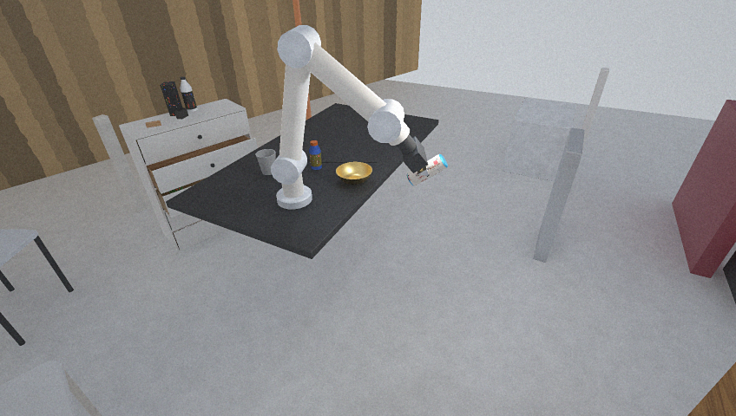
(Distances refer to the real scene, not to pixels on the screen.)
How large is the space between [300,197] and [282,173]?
0.12 meters

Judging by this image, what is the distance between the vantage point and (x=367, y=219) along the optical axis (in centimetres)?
288.6

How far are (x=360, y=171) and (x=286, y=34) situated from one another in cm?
65.7

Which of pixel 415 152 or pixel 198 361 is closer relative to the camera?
pixel 415 152

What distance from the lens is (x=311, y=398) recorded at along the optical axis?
173.5cm

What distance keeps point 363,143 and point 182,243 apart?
157.4 centimetres

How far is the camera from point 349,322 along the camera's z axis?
6.841 ft

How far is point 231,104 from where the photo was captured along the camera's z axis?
259.4cm

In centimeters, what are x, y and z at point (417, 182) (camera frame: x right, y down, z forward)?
(16.6, -8.7, 127.3)

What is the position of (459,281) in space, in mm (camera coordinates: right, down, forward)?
(569, 456, 2332)

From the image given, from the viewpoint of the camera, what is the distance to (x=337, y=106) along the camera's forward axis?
230.0 centimetres

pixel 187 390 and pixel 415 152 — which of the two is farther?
pixel 187 390

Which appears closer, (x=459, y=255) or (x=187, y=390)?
(x=187, y=390)

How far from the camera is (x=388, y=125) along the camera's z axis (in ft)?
3.58

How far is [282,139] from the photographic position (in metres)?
1.26

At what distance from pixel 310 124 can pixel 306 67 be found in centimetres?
97.3

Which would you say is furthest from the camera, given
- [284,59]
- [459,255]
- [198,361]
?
[459,255]

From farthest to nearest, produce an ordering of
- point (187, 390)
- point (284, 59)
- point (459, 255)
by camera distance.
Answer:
point (459, 255) → point (187, 390) → point (284, 59)

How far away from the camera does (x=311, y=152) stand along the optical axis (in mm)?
1585

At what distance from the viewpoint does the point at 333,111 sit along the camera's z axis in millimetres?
2225

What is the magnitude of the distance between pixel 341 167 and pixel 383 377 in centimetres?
103.7

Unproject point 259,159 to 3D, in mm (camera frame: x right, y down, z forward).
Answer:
(-446, -199, 1548)

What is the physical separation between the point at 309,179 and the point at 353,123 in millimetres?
635
